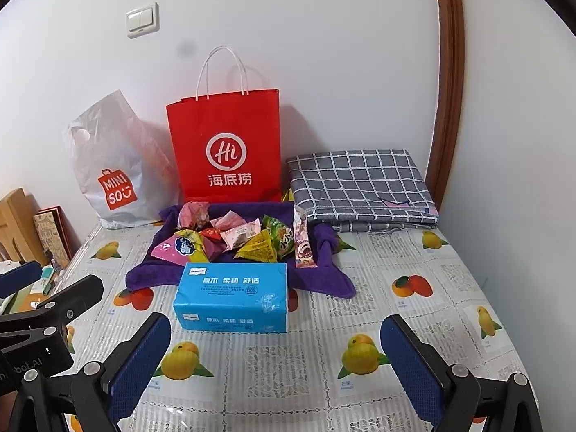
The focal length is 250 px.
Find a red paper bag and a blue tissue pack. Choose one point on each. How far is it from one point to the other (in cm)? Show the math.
Red paper bag: at (224, 137), depth ≈ 47.1 cm
Blue tissue pack: at (220, 296), depth ≈ 32.2 cm
Offset across the image ≈ 28.5 cm
Depth offset = 47.1 - 32.2 = 14.9 cm
Straight-line distance = sqrt(offset across the image^2 + depth offset^2) = sqrt(28.5^2 + 14.9^2) = 32.2 cm
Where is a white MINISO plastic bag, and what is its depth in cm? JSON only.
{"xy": [124, 172], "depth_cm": 46.1}
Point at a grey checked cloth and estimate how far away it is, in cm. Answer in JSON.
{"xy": [358, 191], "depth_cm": 55.2}
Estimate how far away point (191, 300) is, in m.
0.318
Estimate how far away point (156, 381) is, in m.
0.274
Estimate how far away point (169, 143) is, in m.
0.592
